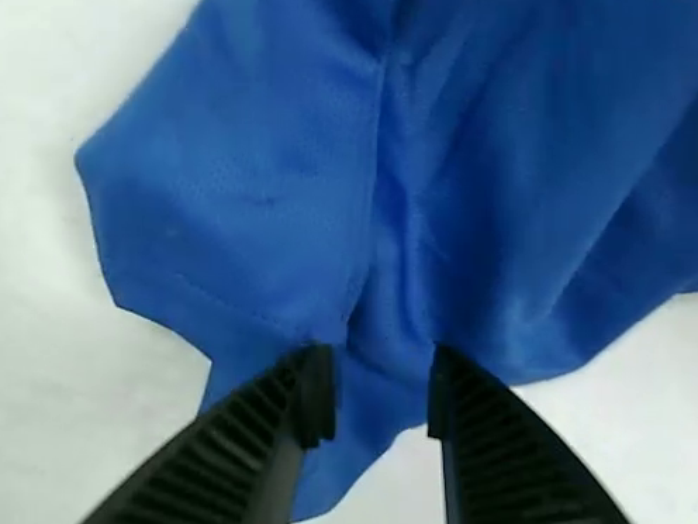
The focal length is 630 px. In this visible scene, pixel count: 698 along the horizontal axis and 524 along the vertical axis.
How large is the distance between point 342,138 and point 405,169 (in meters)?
0.017

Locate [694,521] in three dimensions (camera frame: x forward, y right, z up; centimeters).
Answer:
(20.5, 11.4, -8.5)

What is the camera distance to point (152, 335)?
19.3cm

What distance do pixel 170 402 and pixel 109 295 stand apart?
0.129 feet

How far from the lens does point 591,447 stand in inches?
7.77

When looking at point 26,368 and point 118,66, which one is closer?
point 118,66

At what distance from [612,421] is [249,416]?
13.2cm

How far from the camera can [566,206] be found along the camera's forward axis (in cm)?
14.6

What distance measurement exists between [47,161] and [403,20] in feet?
0.338

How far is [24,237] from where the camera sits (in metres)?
0.185

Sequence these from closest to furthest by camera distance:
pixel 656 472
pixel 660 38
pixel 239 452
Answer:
1. pixel 239 452
2. pixel 660 38
3. pixel 656 472

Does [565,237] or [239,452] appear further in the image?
[565,237]

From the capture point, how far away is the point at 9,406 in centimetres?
20.6

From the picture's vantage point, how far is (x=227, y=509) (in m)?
0.088

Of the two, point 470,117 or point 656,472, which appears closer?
point 470,117

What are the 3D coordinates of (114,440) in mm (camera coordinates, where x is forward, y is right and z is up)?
(209, -76, -58)

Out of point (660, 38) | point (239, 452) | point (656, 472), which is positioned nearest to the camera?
point (239, 452)

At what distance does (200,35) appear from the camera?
0.478 ft

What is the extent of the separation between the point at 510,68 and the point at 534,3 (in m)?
0.014

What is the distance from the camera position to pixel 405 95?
0.486 ft

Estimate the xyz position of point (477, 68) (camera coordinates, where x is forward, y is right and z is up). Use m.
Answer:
(0.147, 0.030, 0.044)

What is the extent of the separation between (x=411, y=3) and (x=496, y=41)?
0.069 ft

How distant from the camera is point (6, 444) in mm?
212
